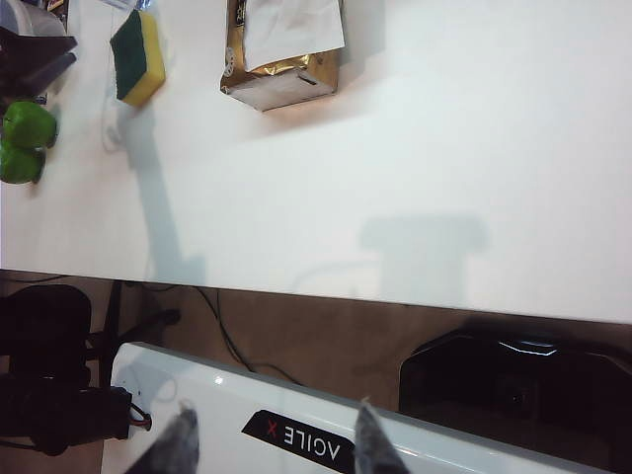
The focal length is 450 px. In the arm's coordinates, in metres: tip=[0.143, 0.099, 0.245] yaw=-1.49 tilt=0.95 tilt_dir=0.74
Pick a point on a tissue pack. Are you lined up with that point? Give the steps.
Tissue pack: at (303, 78)
Spot straight below the gripper: (560, 347)
Gap right in the image ~ -0.168 m
Gap up in the image ~ 0.201 m
Image right, in the arm's axes = (cos(yaw), sin(yaw)) = (cos(-1.49), sin(-1.49)) = (0.081, -0.997)
Image up, in the arm's axes = (-sin(yaw), cos(yaw)) = (0.997, 0.081)
Move = gap right * image right + gap up * image up = -0.168 * (0.081, -0.997) + 0.201 * (0.997, 0.081) = (0.187, 0.184) m
Goal = tip + move = (0.143, 0.099) + (0.187, 0.184) = (0.330, 0.283) m
Distance to move = sqrt(0.187**2 + 0.184**2) = 0.262 m
Lined up (within 0.02 m)? 0.262 >= 0.02, so no
